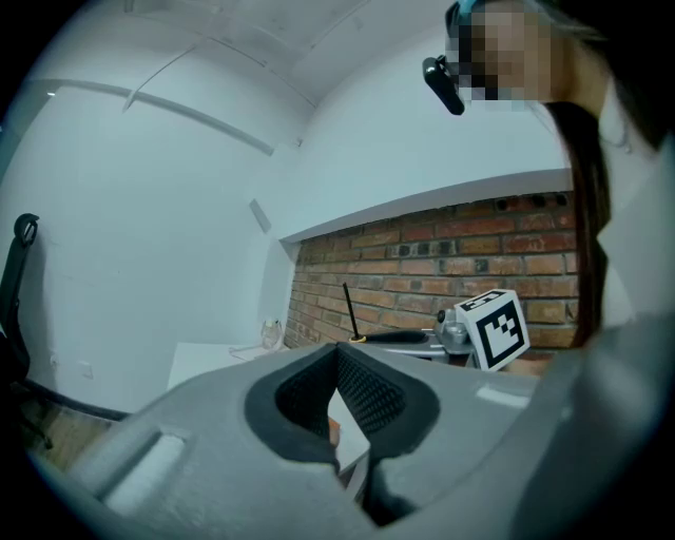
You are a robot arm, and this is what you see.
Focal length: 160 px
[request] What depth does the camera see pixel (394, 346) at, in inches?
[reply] About 6.2 in
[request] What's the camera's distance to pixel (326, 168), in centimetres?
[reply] About 76.5 cm
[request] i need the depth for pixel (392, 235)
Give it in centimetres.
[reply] About 57.6 cm
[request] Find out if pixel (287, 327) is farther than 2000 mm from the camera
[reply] No
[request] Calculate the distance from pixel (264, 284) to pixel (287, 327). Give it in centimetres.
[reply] About 31.5 cm
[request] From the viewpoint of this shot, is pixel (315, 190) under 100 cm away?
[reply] Yes
